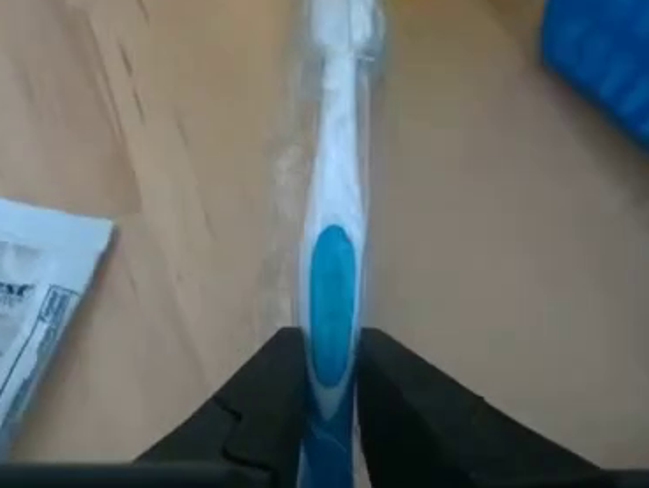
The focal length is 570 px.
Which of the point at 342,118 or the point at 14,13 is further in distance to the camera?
the point at 14,13

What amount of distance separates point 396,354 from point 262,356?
0.021 m

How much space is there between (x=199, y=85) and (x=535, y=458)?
0.131m

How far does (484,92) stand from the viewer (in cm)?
15.8

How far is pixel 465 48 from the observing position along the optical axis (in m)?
0.163

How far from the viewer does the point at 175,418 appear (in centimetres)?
12.5

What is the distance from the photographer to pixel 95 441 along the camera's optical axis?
0.403 ft

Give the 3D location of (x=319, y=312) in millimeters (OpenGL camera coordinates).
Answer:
(-1, -13, -105)

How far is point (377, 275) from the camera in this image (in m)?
0.138

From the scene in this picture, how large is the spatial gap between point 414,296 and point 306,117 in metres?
0.056

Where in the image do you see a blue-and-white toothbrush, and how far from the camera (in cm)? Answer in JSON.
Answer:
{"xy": [331, 161], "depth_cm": 11.9}

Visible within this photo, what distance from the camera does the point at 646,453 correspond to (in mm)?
124

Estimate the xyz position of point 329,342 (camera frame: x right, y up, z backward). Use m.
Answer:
(0.001, -0.018, -0.103)

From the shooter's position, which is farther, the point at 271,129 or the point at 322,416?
the point at 271,129

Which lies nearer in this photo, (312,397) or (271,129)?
(312,397)

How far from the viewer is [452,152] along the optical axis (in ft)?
0.494

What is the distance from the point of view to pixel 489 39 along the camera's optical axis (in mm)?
164
